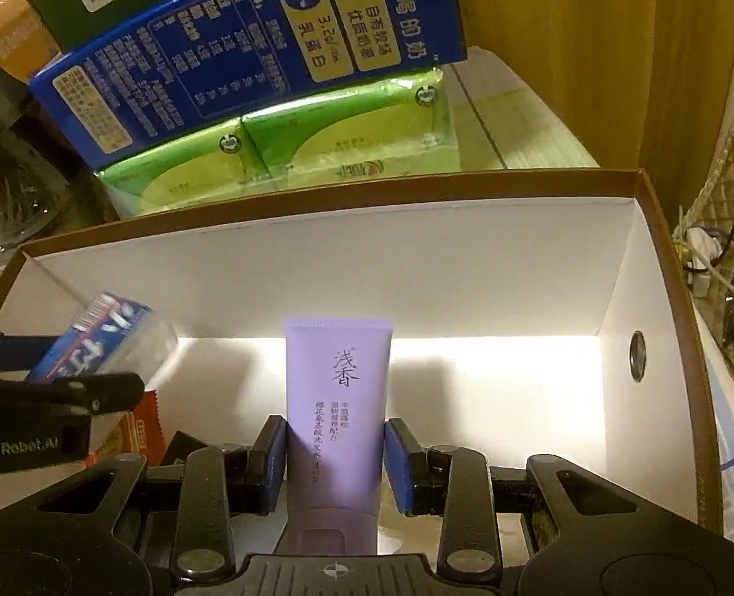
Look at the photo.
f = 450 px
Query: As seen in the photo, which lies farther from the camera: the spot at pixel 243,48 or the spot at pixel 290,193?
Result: The spot at pixel 243,48
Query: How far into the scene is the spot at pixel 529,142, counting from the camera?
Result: 336 mm
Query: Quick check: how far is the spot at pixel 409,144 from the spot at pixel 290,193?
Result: 131 mm
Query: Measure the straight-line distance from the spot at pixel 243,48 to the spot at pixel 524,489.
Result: 260 mm
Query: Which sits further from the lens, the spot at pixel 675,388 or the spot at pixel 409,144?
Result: The spot at pixel 409,144
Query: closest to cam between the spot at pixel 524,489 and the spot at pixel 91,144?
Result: The spot at pixel 524,489
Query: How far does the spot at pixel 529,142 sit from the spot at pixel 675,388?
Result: 268 mm
